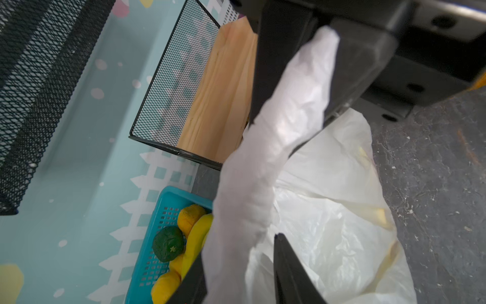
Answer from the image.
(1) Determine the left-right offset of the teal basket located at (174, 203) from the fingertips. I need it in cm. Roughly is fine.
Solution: 18 centimetres left.
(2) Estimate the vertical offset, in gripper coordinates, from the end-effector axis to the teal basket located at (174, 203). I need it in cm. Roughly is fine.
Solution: 23 centimetres down.
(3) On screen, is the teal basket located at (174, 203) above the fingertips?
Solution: Yes.
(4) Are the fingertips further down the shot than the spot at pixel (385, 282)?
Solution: No.
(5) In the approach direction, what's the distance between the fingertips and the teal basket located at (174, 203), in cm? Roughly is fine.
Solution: Approx. 27 centimetres.
